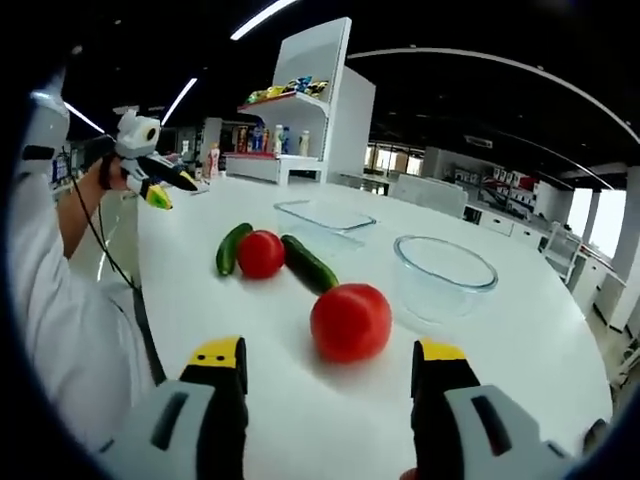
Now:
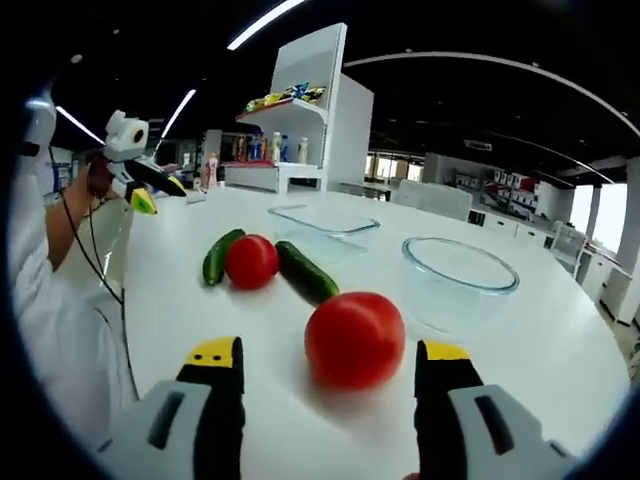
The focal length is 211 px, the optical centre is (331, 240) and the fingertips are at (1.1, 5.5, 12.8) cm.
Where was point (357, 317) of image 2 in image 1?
[355, 305]
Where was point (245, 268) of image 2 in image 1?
[255, 261]
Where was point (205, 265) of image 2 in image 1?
[218, 257]
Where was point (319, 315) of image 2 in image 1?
[322, 303]
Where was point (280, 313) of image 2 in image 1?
[287, 301]
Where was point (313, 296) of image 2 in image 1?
[316, 286]
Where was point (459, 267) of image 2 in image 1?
[446, 265]
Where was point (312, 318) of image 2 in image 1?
[316, 306]
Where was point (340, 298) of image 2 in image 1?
[340, 289]
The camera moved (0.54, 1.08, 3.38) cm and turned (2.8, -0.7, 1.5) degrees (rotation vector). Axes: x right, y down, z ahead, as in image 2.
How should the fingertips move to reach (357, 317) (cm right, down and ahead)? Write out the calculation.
In image 1: (355, 305)
Lens distortion: small
Without the rotation = (355, 305) rotated by (-2.8, 0.7, -1.5) degrees = (360, 316)
Disparity in x = 360 - 357 = 3 px, too small to triangulate
Estimated depth ≈ 12.1 cm
Right of the camera ≈ 1.6 cm
Down from the camera ≈ 4.7 cm
From the fingertips = (right, down, depth) - fingertips = (1.6, 4.7, 12.1) - (1.1, 5.5, 12.8) = (0.5, -0.8, -0.7) cm
Would the fingertips close on that exact spot? yes
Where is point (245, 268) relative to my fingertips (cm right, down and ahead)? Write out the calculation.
In image 1: (255, 261)
Lens distortion: too large to triangulate
Estimated depth ≈ 22.9 cm
Right of the camera ≈ -10.0 cm
Down from the camera ≈ 3.3 cm
From the fingertips = (right, down, depth) - fingertips = (-10.0, 3.3, 22.9) - (1.1, 5.5, 12.8) = (-11.1, -2.2, 10.1) cm
Would the fingertips close on that exact spot? no
